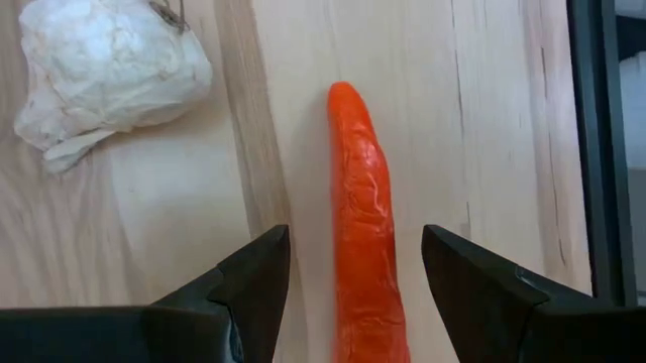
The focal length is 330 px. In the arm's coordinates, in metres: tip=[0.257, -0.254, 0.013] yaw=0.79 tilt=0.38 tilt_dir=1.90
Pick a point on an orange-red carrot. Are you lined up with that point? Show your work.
Orange-red carrot: at (362, 232)
Where the gripper would land: (356, 241)
Offset right in the picture ≈ 0.001 m
Offset up in the picture ≈ 0.004 m
Picture right, in the arm's axes = (cos(yaw), sin(yaw)) = (cos(0.79), sin(0.79)) = (0.704, 0.710)
Picture up, in the arm's axes = (-sin(yaw), cos(yaw)) = (-0.710, 0.704)
Move = offset right × picture right + offset up × picture up = 0.001 × (0.704, 0.710) + 0.004 × (-0.710, 0.704) = (-0.002, 0.004) m
New position = tip + move = (0.257, -0.254) + (-0.002, 0.004) = (0.255, -0.250) m
Length of the move = √((-0.002)² + 0.004²) = 0.004 m
Lined up (within 0.02 m)? 0.004 < 0.02, so yes
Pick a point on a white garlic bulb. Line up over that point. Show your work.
White garlic bulb: at (102, 71)
Where the gripper would land: (356, 241)
Offset right in the picture ≈ -0.068 m
Offset up in the picture ≈ 0.047 m
Picture right, in the arm's axes = (cos(yaw), sin(yaw)) = (cos(0.79), sin(0.79)) = (0.704, 0.710)
Picture up, in the arm's axes = (-sin(yaw), cos(yaw)) = (-0.710, 0.704)
Move = offset right × picture right + offset up × picture up = -0.068 × (0.704, 0.710) + 0.047 × (-0.710, 0.704) = (-0.081, -0.015) m
New position = tip + move = (0.257, -0.254) + (-0.081, -0.015) = (0.176, -0.269) m
Length of the move = √((-0.081)² + (-0.015)²) = 0.082 m
Lined up before moving (within 0.02 m)? 0.082 ≥ 0.02, so no
